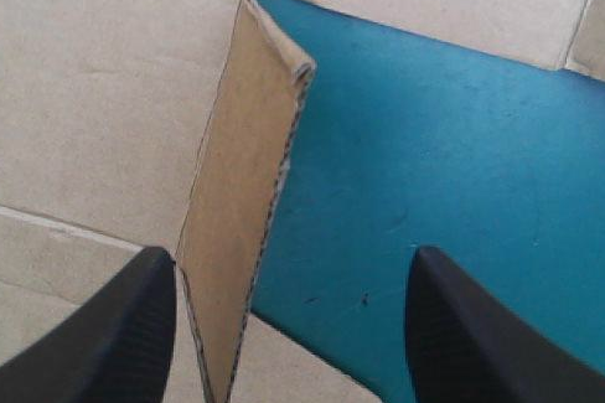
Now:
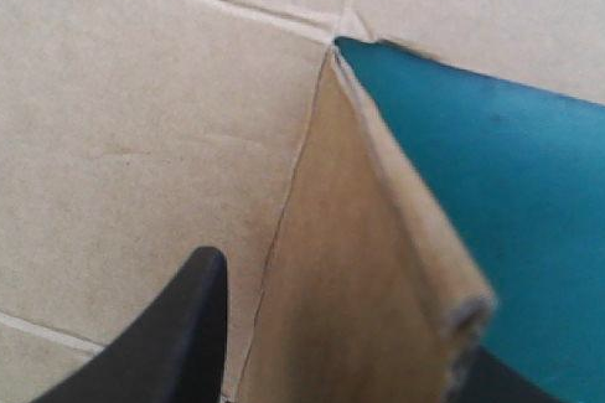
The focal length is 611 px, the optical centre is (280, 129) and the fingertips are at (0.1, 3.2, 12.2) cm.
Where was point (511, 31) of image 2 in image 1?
out of view
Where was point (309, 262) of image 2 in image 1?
[228, 129]
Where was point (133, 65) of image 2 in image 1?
[102, 5]
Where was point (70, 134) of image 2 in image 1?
[51, 58]
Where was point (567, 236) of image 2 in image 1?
[398, 125]
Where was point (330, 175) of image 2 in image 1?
[242, 68]
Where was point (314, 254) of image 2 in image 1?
[231, 122]
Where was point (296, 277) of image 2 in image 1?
[219, 144]
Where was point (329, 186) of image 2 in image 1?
[241, 75]
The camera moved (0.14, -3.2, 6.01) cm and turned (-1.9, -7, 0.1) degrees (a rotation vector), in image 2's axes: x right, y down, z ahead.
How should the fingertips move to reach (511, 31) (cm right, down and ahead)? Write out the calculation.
Same point in image 1: out of view, so can't triangulate
Estimated depth: about 12.7 cm
Right of the camera = (x - centre x) * depth / focal length = (511 - 280) * 12.7 / 611 = 4.8 cm
Down from the camera = (y - centre y) * depth / focal length = (31 - 129) * 12.7 / 611 = -2.0 cm
Offset = (right, down, depth) - fingertips = (4.8, -2.0, 12.7) - (0.1, 3.2, 12.2) = (4.7, -5.2, 0.5) cm
Would the fingertips close on that exact spot? no
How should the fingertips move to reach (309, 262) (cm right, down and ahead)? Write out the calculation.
Same point in image 1: (228, 129)
Lens distortion: small
Corrected for the turn = (228, 129) rotated by (1.9, 7, -0.1) degrees = (303, 109)
Shift in y = 109 - 262 = -153 px
Pixels from centre = 109 - 129 = -20 px
Depth = (focal length * move down - pixels from centre * move ahead) / shift = (611 * (-3.2) - (-20) * 6.01) / (-153) = (-1955.2 - (-120.2)) / (-153) = -1835 / (-153) = 12.0 cm
Right of the camera = (x - centre x) * depth / focal length = (309 - 280) * 12.0 / 611 = 0.6 cm
Down from the camera = (y - centre y) * depth / focal length = (262 - 129) * 12.0 / 611 = 2.6 cm
Offset = (right, down, depth) - fingertips = (0.6, 2.6, 12.0) - (0.1, 3.2, 12.2) = (0.5, -0.6, -0.2) cm
Would the fingertips close on that exact spot? yes
